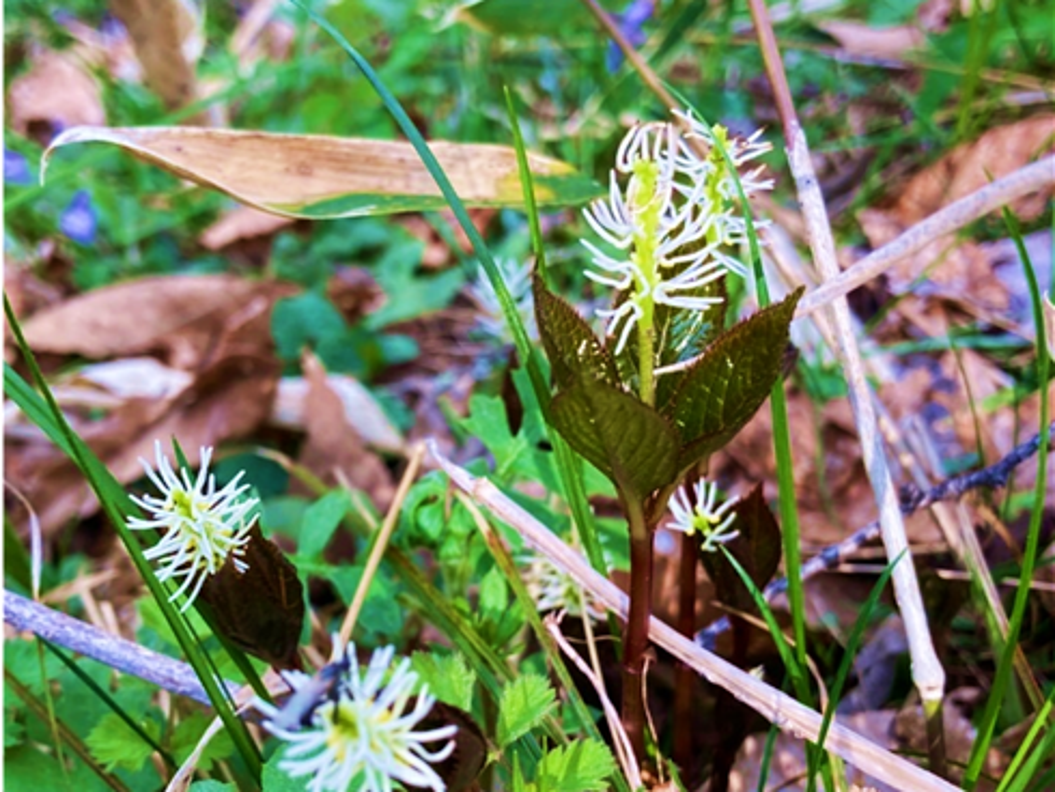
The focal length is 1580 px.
Which is farther from the spot the photo was taken from, the fallen leaf near 336,171 or the bare stick near 380,545?
the fallen leaf
How long would the green flower stalk near 668,227 be if I held it up to a ruler?
4.9 cm
From end to end, how long is the fallen leaf near 336,171?
14.5 cm
What's the minimum gripper opening that fits around the green flower stalk near 668,227?
3.0 cm
In this image, which is closer: the green grass blade near 541,392 or the green flower stalk near 668,227?
the green flower stalk
Where along the depth axis is the brown-green leaf pair, counting from the camera?
27.9 cm
Width of the fallen leaf near 336,171 greater than 3 cm?
no
